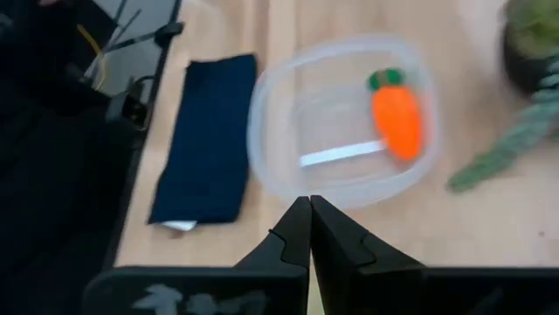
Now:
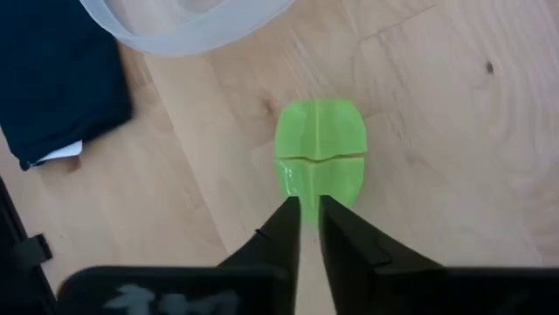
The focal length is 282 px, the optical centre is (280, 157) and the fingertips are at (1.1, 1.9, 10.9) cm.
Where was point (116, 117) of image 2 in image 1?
[224, 217]
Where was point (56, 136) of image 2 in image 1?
[184, 212]
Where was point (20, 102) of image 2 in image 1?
[175, 183]
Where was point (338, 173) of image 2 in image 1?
out of view
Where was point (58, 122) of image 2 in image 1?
[189, 204]
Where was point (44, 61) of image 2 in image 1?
[202, 166]
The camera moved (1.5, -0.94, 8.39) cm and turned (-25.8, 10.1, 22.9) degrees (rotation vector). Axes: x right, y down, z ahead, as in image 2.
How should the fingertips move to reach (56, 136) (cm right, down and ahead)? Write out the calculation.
Same point in image 1: (184, 212)
Lens distortion: small
Corrected for the turn = (184, 212) rotated by (25.8, -10.1, -22.9) degrees = (133, 131)
Disparity in x = 133 - 56 = 77 px
Pixels from centre = 133 - 280 = -147 px
Depth = (focal length · move right - pixels from centre · move ahead) / disparity = (282 · 1.5 - (-147) · 8.39) / 77 = (423 - (-1233.33)) / 77 = 1656.33 / 77 = 21.5 cm
Right of the camera ≈ -17.4 cm
Down from the camera ≈ -1.7 cm
Offset = (right, down, depth) - fingertips = (-17.4, -1.7, 21.5) - (1.1, 1.9, 10.9) = (-18.5, -3.6, 10.6) cm
Would the fingertips close on that exact spot? no
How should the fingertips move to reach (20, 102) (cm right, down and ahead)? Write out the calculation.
Same point in image 1: (175, 183)
Lens distortion: small
Corrected for the turn = (175, 183) rotated by (25.8, -10.1, -22.9) degrees = (105, 108)
Disparity in x = 105 - 20 = 85 px
Pixels from centre = 105 - 280 = -175 px
Depth = (focal length · move right - pixels from centre · move ahead) / disparity = (282 · 1.5 - (-175) · 8.39) / 85 = (423 - (-1468.25)) / 85 = 1891.25 / 85 = 22.2 cm
Right of the camera ≈ -20.8 cm
Down from the camera ≈ -4.4 cm
Offset = (right, down, depth) - fingertips = (-20.8, -4.4, 22.2) - (1.1, 1.9, 10.9) = (-21.9, -6.3, 11.3) cm
Would the fingertips close on that exact spot? no
